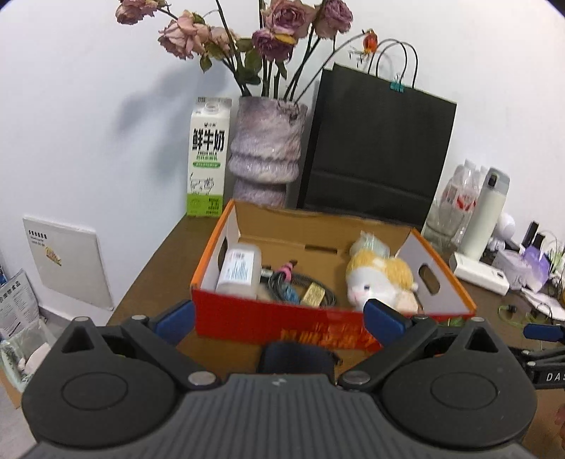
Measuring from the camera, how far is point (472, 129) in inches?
19.29

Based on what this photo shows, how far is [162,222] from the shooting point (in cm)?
63.8

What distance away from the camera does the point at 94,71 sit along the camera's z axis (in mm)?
445

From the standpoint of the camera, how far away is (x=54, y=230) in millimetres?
651

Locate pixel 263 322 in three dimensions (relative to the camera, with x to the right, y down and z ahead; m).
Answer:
(-0.016, 0.081, 0.240)

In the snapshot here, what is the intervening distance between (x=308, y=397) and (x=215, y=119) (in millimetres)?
465

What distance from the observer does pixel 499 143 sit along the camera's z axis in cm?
49.5

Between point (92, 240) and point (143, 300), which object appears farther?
point (92, 240)

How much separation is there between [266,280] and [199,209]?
24.0cm

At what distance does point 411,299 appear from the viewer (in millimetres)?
313

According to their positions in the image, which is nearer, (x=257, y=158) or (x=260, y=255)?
(x=260, y=255)

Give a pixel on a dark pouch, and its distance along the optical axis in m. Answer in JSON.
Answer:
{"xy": [296, 357], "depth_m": 0.228}

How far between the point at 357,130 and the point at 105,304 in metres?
0.970

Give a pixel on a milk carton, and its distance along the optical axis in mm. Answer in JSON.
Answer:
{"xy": [207, 158], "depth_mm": 460}

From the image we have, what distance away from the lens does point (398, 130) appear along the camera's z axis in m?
0.419

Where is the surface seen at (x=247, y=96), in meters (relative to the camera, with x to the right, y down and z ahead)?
(-0.057, -0.236, 0.399)

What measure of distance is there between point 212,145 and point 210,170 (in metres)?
0.047

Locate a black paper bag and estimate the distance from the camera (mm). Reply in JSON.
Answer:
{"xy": [378, 148], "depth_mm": 437}

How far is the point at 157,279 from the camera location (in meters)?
0.328

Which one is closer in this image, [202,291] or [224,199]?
[202,291]

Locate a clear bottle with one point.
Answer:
[240,269]
